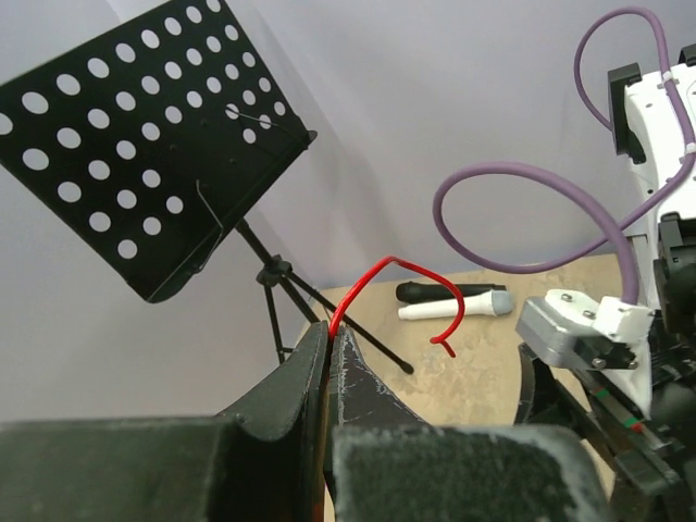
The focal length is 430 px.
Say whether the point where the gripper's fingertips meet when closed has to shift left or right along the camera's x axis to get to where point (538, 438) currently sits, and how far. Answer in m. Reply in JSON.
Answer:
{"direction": "right", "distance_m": 0.023}

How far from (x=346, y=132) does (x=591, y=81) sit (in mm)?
421

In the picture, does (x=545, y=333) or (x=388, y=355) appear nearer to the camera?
(x=545, y=333)

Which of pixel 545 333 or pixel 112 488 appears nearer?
pixel 112 488

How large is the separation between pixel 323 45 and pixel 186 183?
13.84 inches

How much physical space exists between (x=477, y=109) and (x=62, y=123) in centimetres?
60.0

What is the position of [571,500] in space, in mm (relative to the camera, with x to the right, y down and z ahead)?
(15, 17, 30)

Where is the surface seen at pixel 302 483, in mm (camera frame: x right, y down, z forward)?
(-7, 30, 59)

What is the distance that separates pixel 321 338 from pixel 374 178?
787 millimetres

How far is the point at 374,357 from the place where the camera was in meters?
0.884

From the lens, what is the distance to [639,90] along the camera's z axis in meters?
0.397

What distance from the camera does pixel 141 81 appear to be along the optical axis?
534 mm

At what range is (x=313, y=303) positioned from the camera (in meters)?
1.127

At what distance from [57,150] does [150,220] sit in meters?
0.121

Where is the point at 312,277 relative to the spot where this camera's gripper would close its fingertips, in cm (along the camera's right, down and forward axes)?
(-10.9, 1.3, 103.1)

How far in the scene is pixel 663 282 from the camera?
295 mm

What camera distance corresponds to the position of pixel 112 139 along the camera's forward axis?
1.648 ft

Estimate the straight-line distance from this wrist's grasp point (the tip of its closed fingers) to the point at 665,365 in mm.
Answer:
226

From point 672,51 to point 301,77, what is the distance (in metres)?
0.572

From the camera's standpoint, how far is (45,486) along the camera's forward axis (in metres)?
0.030

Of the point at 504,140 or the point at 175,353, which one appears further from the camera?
the point at 175,353

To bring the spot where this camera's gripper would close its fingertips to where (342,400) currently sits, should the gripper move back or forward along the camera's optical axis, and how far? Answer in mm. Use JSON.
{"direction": "back", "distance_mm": 66}

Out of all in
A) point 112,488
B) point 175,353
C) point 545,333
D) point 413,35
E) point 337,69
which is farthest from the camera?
point 175,353

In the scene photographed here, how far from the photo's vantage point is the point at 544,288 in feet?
2.674

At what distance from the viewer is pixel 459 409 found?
712mm

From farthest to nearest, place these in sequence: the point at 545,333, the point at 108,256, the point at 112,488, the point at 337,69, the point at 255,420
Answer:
the point at 337,69 → the point at 108,256 → the point at 545,333 → the point at 255,420 → the point at 112,488

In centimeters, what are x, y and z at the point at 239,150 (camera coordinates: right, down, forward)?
(-17.3, -17.1, 63.6)
